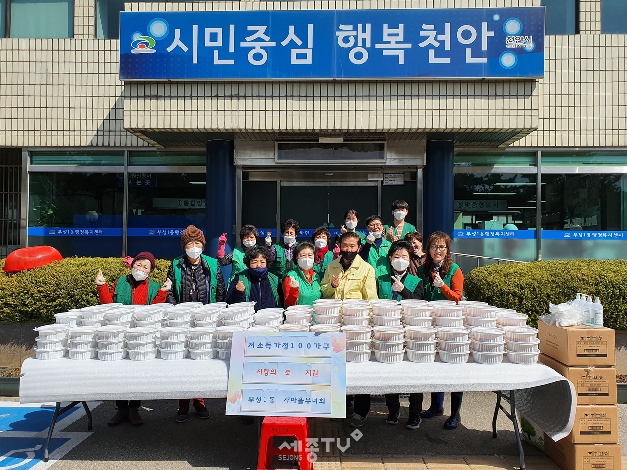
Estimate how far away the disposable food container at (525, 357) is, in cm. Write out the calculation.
Edge pixels: (507, 356), (538, 357)
Actual size ~ 21.6 cm
Size in pixels = sqrt((538 - 507)**2 + (357 - 356)**2) = 31 px
Focal length ~ 470 px
Distance = focal length * actual size / size in pixels = 470 * 21.6 / 31 = 327.5 cm
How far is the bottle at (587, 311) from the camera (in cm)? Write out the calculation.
Edge pixels: (589, 295), (586, 323)
Actual size ~ 19.3 cm
Size in pixels = sqrt((589 - 586)**2 + (323 - 295)**2) = 28 px
Distance = focal length * actual size / size in pixels = 470 * 19.3 / 28 = 324.0 cm
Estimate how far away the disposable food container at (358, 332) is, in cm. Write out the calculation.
Edge pixels: (341, 329), (372, 329)
Actual size ~ 21.6 cm
Size in pixels = 372 - 341 = 31 px
Distance = focal length * actual size / size in pixels = 470 * 21.6 / 31 = 327.5 cm
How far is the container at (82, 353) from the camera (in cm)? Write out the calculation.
Edge pixels: (68, 354), (97, 353)
Actual size ~ 20.2 cm
Size in pixels = sqrt((97 - 68)**2 + (354 - 353)**2) = 29 px
Distance = focal length * actual size / size in pixels = 470 * 20.2 / 29 = 327.4 cm
